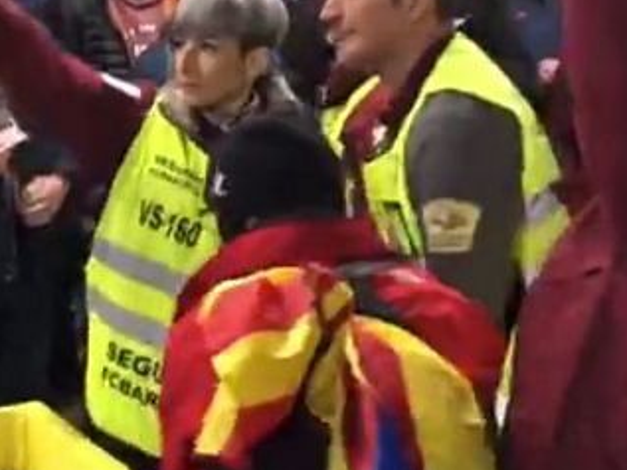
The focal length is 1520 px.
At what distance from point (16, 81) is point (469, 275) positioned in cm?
85

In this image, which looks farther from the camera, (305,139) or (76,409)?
(76,409)

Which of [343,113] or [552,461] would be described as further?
[343,113]

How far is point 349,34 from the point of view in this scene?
2330 mm

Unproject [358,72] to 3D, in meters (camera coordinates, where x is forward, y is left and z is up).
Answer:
(2.47, -0.07, 0.27)

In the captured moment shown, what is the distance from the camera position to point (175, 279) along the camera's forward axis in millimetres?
2399

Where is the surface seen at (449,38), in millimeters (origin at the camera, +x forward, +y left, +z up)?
(2294, -206, 297)

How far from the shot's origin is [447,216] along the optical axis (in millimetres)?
2122

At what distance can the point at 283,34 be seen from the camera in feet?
8.39

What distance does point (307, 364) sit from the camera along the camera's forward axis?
1470 mm

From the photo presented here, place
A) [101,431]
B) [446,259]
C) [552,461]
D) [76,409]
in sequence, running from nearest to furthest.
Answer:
[552,461], [446,259], [101,431], [76,409]

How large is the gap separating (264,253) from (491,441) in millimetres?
309

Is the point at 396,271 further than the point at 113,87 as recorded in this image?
No

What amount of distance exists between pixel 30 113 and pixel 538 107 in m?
0.86

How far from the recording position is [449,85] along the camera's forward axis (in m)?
2.19

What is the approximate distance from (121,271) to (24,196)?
0.97 meters

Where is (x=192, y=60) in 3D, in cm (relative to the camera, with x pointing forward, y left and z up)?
(242, 19, 28)

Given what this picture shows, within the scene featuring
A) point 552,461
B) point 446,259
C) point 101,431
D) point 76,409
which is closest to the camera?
point 552,461

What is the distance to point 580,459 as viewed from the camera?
1409mm

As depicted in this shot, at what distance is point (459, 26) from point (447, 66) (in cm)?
30

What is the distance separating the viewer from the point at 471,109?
216 centimetres

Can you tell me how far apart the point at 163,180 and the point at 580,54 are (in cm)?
127

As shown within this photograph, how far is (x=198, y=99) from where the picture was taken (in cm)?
243
